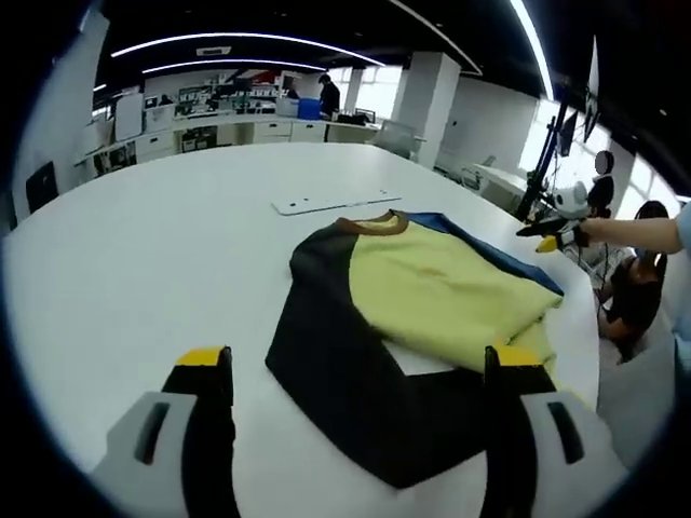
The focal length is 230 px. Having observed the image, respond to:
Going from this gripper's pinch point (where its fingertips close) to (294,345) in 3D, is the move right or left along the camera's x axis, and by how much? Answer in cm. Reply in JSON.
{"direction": "left", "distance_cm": 4.9}

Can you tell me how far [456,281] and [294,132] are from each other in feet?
7.40

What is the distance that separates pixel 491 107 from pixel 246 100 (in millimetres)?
5531

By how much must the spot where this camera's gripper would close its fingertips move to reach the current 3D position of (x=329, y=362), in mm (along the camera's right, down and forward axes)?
(-18, 35, 40)

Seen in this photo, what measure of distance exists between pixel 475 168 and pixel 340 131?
1.64m

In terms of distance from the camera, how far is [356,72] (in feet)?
16.61

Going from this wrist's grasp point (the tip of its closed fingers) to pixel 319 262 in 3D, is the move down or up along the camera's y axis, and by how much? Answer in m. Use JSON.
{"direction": "up", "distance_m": 0.040}

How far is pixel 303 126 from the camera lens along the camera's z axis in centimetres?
202.2

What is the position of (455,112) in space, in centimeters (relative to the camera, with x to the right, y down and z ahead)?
(223.9, -320.1, 409.5)

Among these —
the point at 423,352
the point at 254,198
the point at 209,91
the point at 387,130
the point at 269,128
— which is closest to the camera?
the point at 423,352

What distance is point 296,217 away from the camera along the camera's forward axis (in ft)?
1.15

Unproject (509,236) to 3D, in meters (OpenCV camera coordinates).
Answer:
(0.397, -0.044, 0.495)

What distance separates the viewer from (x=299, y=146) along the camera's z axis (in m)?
0.82

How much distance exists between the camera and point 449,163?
4597mm

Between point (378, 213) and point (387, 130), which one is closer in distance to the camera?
point (378, 213)

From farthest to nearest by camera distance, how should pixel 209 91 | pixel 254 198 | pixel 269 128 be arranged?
pixel 209 91
pixel 269 128
pixel 254 198

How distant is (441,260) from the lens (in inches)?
12.57

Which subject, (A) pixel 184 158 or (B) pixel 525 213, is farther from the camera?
(B) pixel 525 213

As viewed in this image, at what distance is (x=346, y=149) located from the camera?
887 mm

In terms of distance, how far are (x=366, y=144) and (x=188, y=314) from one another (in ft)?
9.21

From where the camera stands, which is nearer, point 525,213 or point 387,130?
point 525,213

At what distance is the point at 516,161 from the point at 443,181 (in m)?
4.29

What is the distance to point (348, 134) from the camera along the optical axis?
2.58m

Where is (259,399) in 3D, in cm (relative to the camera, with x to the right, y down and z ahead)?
(-7.1, 10.7, 13.1)

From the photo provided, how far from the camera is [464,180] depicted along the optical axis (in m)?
2.79

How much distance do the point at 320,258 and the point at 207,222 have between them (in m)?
0.19

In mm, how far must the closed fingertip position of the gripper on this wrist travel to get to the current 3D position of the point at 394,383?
64
